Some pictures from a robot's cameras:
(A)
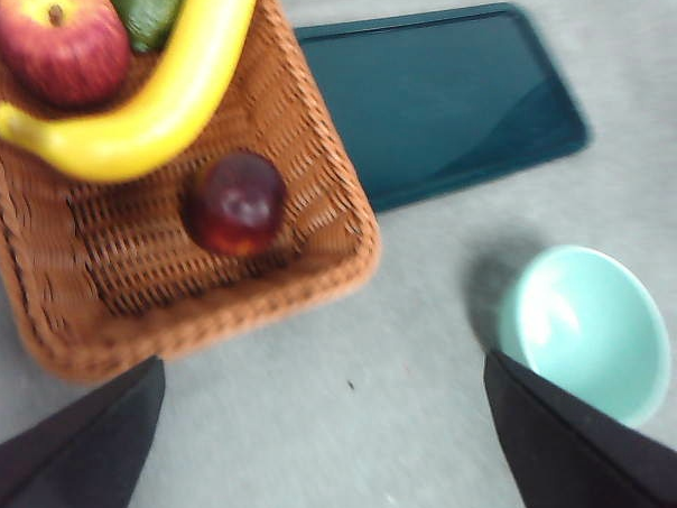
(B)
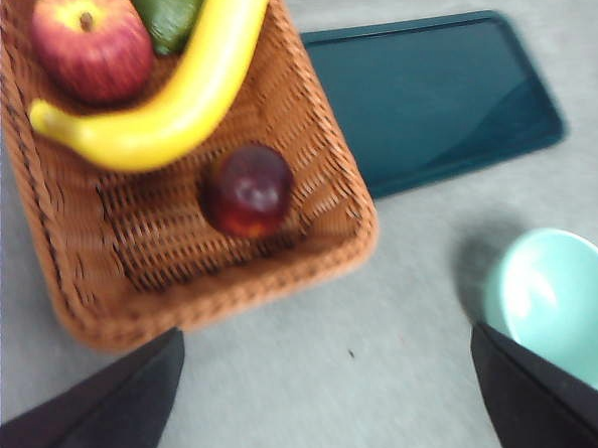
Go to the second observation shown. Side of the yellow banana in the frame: left.
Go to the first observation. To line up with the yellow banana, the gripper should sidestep left.
